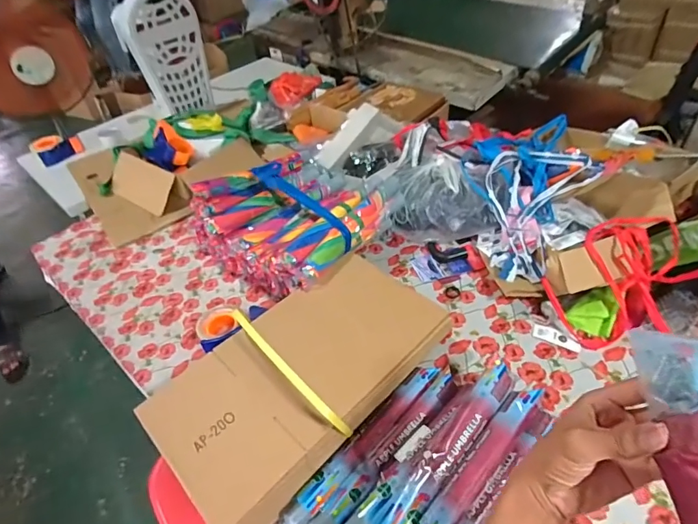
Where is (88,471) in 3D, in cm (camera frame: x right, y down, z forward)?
(-89.1, 71.5, 148.7)

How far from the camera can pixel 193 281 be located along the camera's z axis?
1082mm

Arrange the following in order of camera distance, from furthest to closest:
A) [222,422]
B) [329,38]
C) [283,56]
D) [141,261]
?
[283,56], [329,38], [141,261], [222,422]

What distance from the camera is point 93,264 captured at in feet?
3.732

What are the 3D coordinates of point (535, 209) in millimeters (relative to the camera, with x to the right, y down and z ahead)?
(432, -121, 1008)

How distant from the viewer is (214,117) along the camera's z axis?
1.387 m

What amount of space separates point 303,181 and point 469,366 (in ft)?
2.052

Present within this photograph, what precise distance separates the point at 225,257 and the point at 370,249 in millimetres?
359

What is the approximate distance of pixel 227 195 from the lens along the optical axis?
1054 millimetres

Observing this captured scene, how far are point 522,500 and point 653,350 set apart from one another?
0.166 m

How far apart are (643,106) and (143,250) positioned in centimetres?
248.9

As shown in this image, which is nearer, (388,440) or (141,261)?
(388,440)

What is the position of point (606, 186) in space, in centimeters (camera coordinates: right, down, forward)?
(60.2, -17.6, 101.6)

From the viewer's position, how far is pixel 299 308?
89.4cm

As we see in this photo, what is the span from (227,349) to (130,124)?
4.080 ft

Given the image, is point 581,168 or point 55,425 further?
point 55,425

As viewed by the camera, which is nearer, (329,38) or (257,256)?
(257,256)

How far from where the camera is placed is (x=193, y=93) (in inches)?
65.19

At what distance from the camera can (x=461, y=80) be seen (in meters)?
1.626

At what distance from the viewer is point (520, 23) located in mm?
1993

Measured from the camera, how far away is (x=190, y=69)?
5.296ft

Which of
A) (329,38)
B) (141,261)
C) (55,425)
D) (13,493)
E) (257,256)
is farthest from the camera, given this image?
(329,38)
